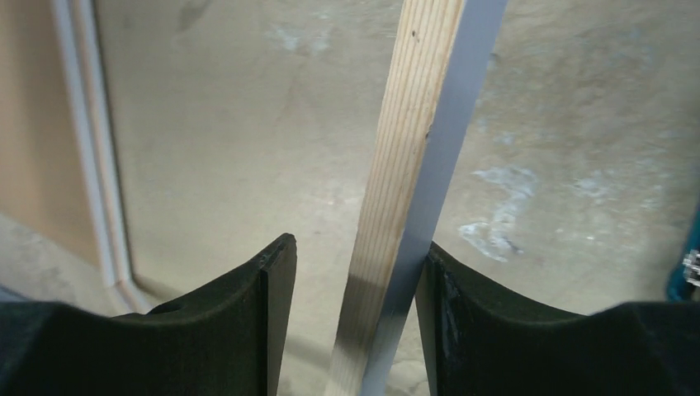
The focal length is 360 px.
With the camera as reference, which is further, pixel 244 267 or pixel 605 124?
pixel 605 124

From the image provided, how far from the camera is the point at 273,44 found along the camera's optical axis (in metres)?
0.22

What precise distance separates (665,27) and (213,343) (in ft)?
0.66

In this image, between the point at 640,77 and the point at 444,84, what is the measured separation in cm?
13.1

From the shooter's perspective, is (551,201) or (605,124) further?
(551,201)

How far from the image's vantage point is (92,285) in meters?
0.44

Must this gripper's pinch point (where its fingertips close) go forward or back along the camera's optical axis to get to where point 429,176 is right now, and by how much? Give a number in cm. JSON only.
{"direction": "back", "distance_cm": 5.2}

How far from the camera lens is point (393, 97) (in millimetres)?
92

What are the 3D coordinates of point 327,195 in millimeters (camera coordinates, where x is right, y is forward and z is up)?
(-20, 248, 6)

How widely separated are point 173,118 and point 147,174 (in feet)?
0.23

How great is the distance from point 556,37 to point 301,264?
8.59 inches

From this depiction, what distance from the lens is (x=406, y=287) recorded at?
116mm

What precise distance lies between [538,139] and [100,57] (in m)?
0.33

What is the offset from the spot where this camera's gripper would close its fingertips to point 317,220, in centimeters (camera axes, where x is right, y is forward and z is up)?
(-2.7, 11.0, 0.3)

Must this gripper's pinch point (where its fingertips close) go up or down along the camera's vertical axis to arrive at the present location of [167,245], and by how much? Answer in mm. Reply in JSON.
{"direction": "down", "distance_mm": 25}

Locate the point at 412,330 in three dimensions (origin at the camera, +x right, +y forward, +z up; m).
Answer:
(0.041, 0.261, -0.092)

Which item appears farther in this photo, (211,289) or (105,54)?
(105,54)

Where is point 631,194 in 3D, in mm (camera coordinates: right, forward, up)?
(135, 174, 5)

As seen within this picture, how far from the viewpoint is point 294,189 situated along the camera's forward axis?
0.26 metres

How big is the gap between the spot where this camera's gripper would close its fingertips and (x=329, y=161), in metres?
0.10

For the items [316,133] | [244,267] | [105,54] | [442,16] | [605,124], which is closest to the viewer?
[442,16]

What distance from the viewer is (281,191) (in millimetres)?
264

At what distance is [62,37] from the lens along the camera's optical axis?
29.8 cm

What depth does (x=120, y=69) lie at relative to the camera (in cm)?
28.7

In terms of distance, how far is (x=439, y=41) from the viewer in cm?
8.2

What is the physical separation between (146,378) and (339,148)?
19.2cm

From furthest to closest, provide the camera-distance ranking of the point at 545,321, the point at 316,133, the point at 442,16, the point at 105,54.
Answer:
the point at 105,54 → the point at 316,133 → the point at 442,16 → the point at 545,321
